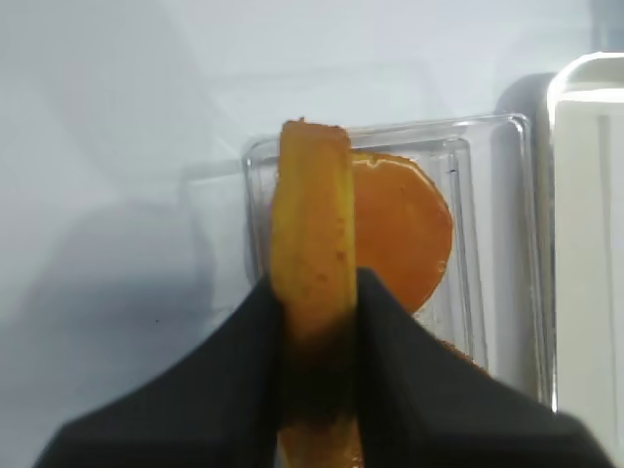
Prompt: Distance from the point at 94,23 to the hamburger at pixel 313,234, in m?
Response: 0.206 m

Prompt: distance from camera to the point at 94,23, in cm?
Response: 24.4 cm

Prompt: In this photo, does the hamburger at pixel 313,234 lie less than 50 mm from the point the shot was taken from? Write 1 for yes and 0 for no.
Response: 0

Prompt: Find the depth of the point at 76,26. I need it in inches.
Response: 9.6 in

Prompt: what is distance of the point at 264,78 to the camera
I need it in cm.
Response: 25.5 cm

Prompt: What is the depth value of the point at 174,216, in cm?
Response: 25.6 cm

